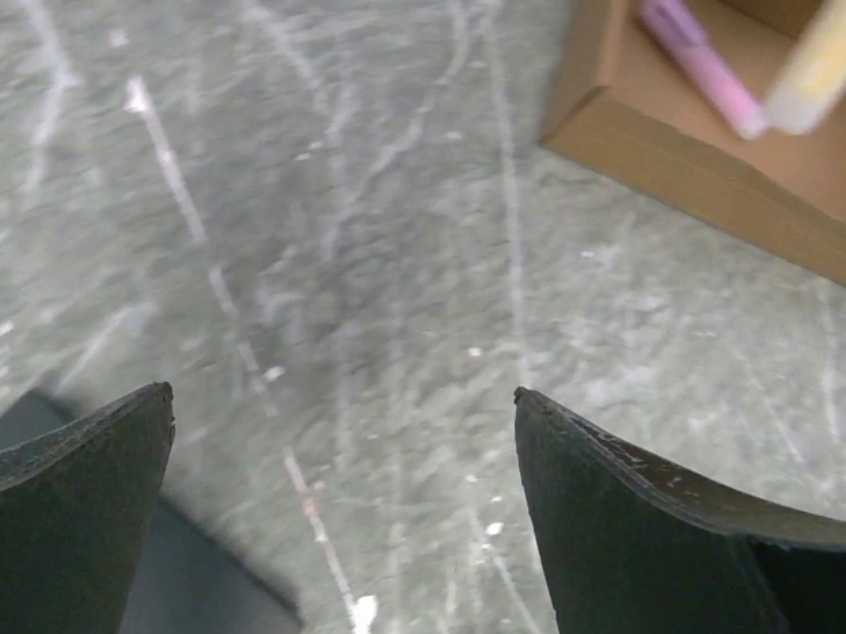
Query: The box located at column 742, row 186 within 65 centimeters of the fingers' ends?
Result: Yes
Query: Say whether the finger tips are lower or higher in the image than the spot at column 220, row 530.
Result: Higher
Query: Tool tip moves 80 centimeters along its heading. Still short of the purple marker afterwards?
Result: No
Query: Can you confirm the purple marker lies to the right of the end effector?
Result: Yes
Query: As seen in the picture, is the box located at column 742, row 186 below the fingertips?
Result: No
